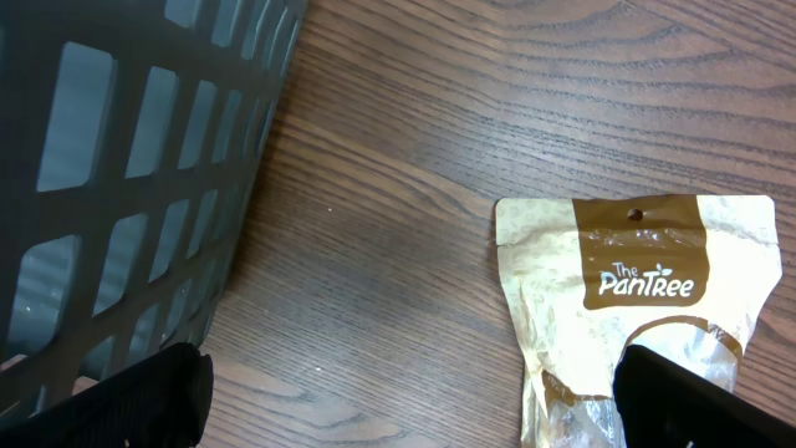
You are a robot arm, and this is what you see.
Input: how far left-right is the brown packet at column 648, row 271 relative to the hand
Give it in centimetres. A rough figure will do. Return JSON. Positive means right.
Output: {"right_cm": 13}
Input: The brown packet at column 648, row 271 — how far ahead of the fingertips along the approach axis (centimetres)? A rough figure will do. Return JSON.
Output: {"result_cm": 11}
